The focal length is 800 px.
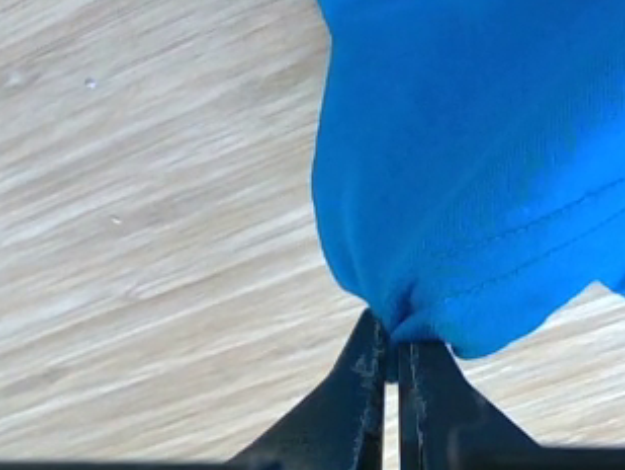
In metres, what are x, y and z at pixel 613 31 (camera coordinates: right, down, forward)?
(0.064, -0.043, 0.162)

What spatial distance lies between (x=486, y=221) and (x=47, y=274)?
163 millimetres

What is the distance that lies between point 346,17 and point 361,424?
134mm

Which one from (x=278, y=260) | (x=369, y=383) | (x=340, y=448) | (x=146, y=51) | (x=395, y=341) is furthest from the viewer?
(x=278, y=260)

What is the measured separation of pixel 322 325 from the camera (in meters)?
0.259

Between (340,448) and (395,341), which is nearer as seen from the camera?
(340,448)

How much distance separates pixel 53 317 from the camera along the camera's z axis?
270 mm

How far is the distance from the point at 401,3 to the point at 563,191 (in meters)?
0.073

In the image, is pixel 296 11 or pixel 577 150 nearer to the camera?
pixel 577 150

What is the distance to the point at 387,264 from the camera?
14.4 centimetres

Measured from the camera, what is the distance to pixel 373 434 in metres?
0.094

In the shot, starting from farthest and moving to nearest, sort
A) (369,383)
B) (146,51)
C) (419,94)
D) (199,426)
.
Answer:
(199,426) → (146,51) → (419,94) → (369,383)

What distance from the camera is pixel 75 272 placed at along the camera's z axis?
10.21 inches

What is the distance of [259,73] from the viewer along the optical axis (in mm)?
218

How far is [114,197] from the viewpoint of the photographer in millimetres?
243

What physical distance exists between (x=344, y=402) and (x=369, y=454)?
0.60 inches

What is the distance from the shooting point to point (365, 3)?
20.0 cm

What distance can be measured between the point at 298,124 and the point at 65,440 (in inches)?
6.08

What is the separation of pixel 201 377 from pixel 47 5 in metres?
0.128

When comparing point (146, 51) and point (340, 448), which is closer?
point (340, 448)

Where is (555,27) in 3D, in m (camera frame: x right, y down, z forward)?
(0.057, -0.048, 0.180)

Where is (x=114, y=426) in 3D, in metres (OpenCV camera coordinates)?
(-0.069, 0.068, 0.293)

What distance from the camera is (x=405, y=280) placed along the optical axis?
0.141m
